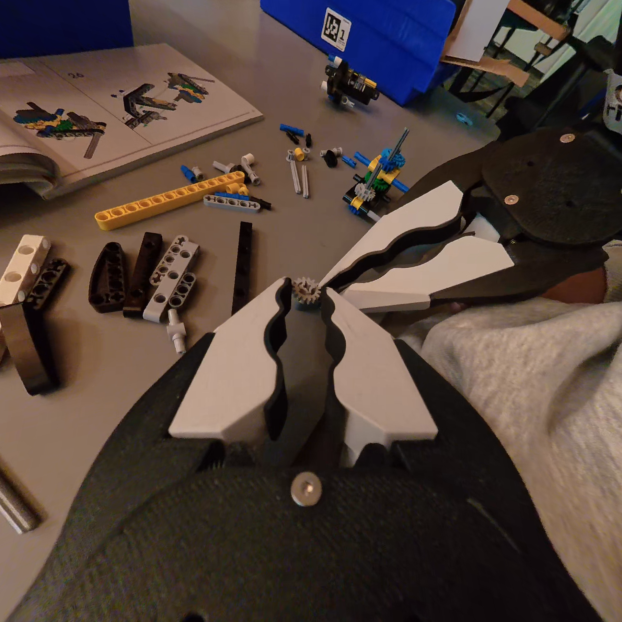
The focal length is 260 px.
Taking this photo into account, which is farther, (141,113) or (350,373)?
(141,113)

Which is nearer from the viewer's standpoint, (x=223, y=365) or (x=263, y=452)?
(x=223, y=365)

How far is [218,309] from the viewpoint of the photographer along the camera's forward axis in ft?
0.500

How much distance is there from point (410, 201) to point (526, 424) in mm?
127

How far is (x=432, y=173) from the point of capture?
0.519 ft

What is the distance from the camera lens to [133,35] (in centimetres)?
25.9

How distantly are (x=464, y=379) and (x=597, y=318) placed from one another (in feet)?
0.219

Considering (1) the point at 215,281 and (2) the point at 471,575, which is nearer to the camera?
(2) the point at 471,575

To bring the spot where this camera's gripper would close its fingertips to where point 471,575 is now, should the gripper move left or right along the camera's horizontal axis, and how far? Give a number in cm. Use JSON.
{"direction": "right", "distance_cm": 2.5}

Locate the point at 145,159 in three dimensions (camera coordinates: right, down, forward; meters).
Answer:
(-0.118, -0.108, 0.186)

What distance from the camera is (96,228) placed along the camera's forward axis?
0.503ft

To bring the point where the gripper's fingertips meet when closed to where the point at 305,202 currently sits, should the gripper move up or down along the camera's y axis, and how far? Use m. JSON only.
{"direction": "up", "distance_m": 0.077}

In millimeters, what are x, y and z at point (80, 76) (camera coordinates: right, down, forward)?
(-180, -182, 203)

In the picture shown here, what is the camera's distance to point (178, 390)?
74mm

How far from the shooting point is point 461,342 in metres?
0.099

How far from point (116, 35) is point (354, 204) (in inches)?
10.18

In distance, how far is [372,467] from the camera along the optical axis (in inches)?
2.23

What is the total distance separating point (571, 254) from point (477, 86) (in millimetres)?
3505

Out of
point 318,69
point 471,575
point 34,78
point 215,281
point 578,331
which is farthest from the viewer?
point 318,69

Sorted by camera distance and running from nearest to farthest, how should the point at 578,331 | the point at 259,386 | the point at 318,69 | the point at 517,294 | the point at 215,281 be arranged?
the point at 259,386 < the point at 578,331 < the point at 517,294 < the point at 215,281 < the point at 318,69

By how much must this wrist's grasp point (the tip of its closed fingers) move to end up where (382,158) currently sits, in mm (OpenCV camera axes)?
(59, -111, 62)

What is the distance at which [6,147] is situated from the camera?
128 mm

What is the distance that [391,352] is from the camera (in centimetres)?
8.8

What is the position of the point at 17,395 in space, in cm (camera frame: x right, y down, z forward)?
(-12.2, 3.5, 10.8)

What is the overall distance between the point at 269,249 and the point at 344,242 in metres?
0.063

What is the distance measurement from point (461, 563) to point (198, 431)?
0.187 feet

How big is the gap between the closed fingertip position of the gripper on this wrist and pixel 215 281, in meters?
0.059
